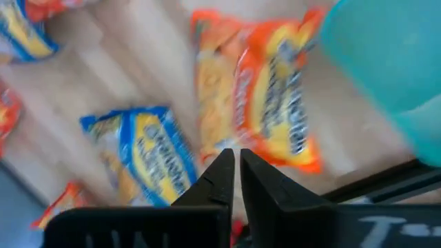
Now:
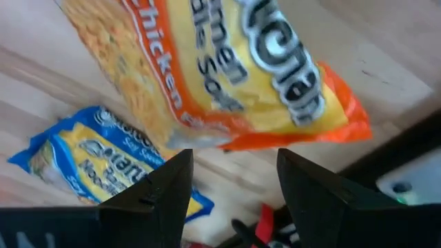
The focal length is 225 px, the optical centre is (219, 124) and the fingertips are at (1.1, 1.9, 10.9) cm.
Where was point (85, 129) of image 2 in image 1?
[156, 118]
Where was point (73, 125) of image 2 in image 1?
[151, 113]
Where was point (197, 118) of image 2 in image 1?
[247, 133]
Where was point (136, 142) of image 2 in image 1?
[178, 139]
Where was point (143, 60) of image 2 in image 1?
[229, 97]
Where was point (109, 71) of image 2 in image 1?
[204, 95]
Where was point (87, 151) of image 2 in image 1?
[146, 132]
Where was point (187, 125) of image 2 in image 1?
[238, 136]
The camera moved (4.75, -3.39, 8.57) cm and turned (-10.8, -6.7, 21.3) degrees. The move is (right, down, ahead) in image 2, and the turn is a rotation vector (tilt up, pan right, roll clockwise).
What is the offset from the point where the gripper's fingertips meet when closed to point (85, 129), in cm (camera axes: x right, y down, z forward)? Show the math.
Same point in image 1: (156, 118)
Lens distortion: small
Without the rotation = (156, 118) rotated by (10.8, 6.7, -21.3) degrees = (177, 95)
Parallax in x = 177 - 85 = 92 px
Pixels from centre = 177 - 219 = -42 px
Depth = (focal length * move right - pixels from centre * move ahead) / parallax = (225 * 4.75 - (-42) * 8.57) / 92 = (1068.75 - (-359.94)) / 92 = 1428.69 / 92 = 15.5 cm
Right of the camera: about -9.4 cm
Down from the camera: about 0.4 cm
From the fingertips = (right, down, depth) - fingertips = (-9.4, 0.4, 15.5) - (1.1, 1.9, 10.9) = (-10.5, -1.5, 4.6) cm
Would closing now pinch that exact spot? no
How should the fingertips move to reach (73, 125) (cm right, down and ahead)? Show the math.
Same point in image 1: (151, 113)
Lens distortion: small
Without the rotation = (151, 113) rotated by (10.8, 6.7, -21.3) degrees = (170, 92)
Parallax in x = 170 - 73 = 97 px
Pixels from centre = 170 - 219 = -49 px
Depth = (focal length * move right - pixels from centre * move ahead) / parallax = (225 * 4.75 - (-49) * 8.57) / 97 = (1068.75 - (-419.93)) / 97 = 1488.68 / 97 = 15.3 cm
Right of the camera = (x - centre x) * depth / focal length = (73 - 219) * 15.3 / 225 = -9.9 cm
Down from the camera = (y - centre y) * depth / focal length = (125 - 124) * 15.3 / 225 = 0.1 cm
From the fingertips = (right, down, depth) - fingertips = (-9.9, 0.1, 15.3) - (1.1, 1.9, 10.9) = (-11.0, -1.8, 4.4) cm
Would closing now pinch that exact spot? no
